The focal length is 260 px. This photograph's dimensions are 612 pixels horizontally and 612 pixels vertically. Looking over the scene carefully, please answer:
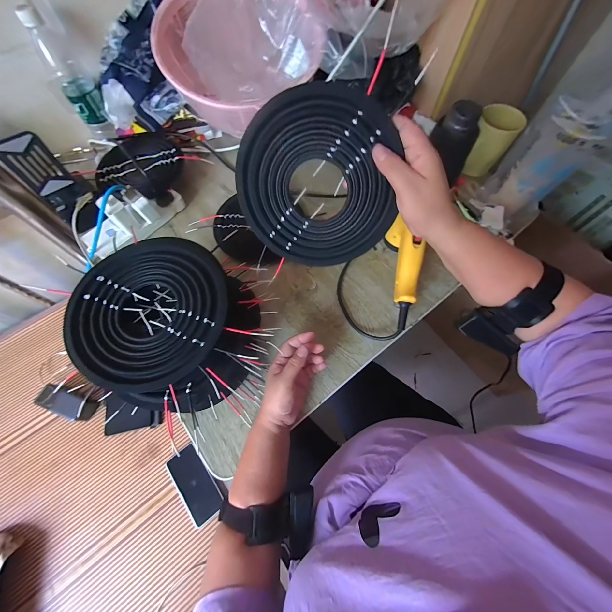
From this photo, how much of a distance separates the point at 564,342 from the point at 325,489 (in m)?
0.32

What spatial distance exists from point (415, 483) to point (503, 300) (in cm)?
20.9

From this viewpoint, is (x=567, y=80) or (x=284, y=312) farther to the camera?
(x=567, y=80)

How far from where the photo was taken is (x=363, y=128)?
0.823 ft

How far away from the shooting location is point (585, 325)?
0.24 m

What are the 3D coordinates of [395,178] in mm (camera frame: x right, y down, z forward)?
(87, -123, 251)

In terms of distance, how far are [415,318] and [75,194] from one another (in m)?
0.68

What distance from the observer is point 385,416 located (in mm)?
481

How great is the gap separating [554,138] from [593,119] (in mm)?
56

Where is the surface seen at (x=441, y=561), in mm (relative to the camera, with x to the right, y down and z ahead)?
(95, 178, 181)

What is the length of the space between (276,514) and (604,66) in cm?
152.7

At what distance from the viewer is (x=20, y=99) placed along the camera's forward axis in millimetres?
517

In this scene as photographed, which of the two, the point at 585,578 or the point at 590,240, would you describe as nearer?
the point at 585,578

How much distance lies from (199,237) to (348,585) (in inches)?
21.08

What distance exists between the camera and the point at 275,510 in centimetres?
31.3

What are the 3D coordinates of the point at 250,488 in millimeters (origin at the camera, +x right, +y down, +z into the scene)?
(-66, 217, 309)

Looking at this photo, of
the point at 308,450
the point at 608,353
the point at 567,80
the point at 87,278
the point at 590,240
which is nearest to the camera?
the point at 608,353

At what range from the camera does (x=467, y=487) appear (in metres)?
0.21

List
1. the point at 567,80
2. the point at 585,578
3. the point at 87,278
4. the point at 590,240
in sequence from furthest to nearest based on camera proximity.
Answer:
the point at 590,240 → the point at 567,80 → the point at 87,278 → the point at 585,578

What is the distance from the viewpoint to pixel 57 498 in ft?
2.02

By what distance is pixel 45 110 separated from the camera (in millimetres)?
548

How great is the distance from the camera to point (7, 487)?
24.78 inches

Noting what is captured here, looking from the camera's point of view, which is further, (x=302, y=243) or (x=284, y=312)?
(x=284, y=312)
